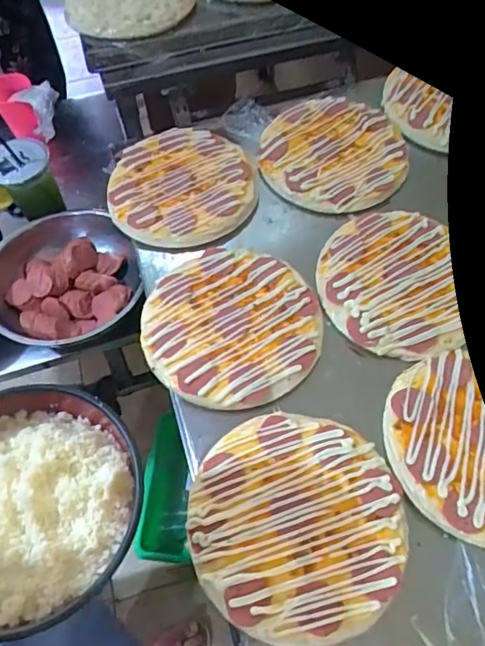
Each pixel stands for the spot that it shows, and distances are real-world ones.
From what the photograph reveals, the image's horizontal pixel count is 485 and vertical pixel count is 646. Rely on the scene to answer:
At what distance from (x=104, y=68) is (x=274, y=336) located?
1.683ft

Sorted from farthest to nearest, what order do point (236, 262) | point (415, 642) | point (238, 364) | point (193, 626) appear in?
point (193, 626)
point (236, 262)
point (238, 364)
point (415, 642)

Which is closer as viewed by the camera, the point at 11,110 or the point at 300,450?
the point at 300,450

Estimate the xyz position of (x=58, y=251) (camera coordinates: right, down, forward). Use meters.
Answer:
(-0.290, -0.113, 0.796)

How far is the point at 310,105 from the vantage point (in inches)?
28.69

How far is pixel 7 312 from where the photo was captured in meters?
0.76

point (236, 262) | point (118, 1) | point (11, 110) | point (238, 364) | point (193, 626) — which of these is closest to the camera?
point (238, 364)

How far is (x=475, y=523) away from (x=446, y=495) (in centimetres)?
3.2

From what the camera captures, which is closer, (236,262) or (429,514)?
(429,514)

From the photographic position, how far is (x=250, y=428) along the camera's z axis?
0.51 meters

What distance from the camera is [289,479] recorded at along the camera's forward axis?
1.587 feet

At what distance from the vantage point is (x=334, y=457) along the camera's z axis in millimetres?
492

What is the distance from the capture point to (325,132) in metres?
0.70

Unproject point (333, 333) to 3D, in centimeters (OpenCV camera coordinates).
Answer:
(10.6, 1.2, 59.0)

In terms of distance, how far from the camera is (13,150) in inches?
30.13

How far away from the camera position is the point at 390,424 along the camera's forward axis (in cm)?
51.4

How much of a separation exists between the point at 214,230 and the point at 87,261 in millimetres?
254

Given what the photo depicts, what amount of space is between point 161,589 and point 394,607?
30.74 inches

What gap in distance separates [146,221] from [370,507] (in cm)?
42.5

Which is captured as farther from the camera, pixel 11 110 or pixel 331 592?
pixel 11 110

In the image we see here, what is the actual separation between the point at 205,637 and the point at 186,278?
81.6 centimetres

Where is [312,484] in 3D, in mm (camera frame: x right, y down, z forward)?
(67, 154, 482)

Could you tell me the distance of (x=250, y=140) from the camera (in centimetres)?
75.6
